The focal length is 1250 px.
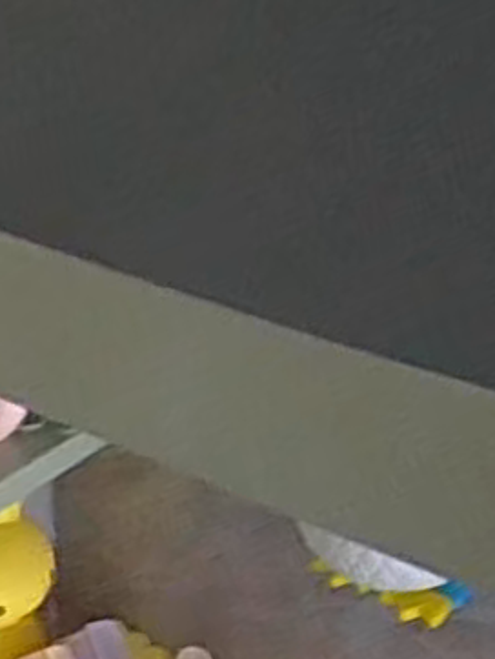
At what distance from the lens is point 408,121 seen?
0.343m

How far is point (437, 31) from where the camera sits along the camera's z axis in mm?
326

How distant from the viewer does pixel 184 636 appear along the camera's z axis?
81.8cm

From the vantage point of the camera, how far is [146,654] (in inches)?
31.86

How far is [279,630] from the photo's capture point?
76.8 centimetres

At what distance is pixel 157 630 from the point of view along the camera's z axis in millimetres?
836

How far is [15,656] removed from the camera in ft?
2.493

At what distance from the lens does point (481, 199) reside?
0.323 meters

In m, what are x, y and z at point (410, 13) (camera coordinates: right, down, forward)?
(0.040, -0.079, 0.334)

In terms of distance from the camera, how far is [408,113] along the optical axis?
1.123 ft
